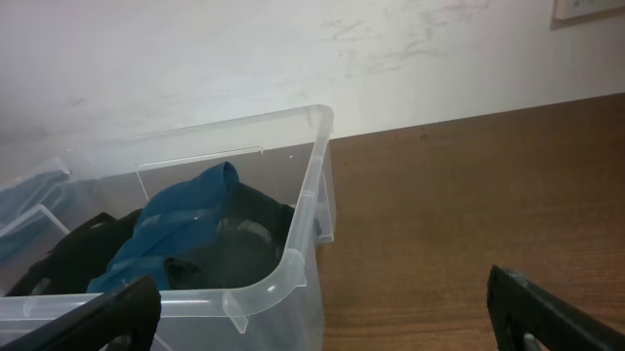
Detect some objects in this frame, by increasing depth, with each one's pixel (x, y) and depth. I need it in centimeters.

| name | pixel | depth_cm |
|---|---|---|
| black cloth | [248, 244] | 28.0 |
| blue cloth | [184, 216] | 34.0 |
| black cloth | [84, 254] | 34.4 |
| clear plastic bin | [284, 156] | 41.0 |

